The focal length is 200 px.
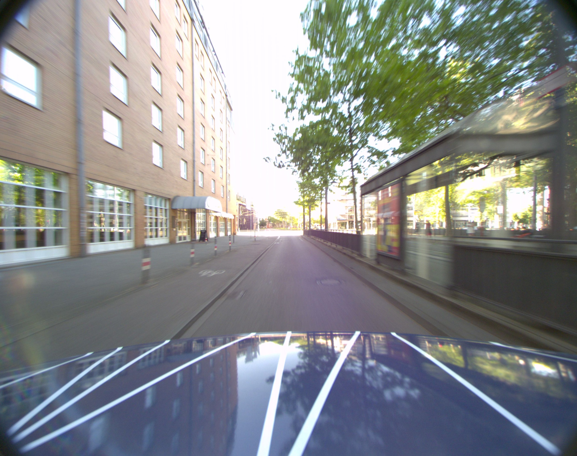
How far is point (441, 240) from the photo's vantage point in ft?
53.5

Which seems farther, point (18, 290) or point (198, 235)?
point (198, 235)

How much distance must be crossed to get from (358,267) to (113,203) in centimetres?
1333

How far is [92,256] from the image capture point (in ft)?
32.8

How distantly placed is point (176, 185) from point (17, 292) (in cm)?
1401

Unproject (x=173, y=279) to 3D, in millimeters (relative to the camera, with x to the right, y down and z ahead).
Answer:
(-3635, 1547, 6339)

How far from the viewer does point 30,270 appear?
23.7ft

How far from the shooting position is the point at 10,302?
4312 millimetres

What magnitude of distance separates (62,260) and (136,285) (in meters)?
6.36

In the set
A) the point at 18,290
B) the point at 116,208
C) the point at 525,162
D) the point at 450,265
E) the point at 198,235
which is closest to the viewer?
the point at 450,265

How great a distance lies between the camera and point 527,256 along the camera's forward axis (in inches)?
83.4

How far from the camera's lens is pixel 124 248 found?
12138 mm

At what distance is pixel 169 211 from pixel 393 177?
55.8ft

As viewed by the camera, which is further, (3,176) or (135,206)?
(135,206)

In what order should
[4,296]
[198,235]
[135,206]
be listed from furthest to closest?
[198,235]
[135,206]
[4,296]

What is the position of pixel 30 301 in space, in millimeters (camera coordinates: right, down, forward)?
(-5648, 1545, 4413)

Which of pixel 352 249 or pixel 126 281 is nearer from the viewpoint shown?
pixel 126 281

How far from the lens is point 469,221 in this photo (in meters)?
17.7

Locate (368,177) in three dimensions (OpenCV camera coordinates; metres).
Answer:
(3.84, -2.57, 9.89)

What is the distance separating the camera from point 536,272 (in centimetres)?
207

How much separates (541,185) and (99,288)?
46554 millimetres

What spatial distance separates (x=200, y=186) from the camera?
889 inches

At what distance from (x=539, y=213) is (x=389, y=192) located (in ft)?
177
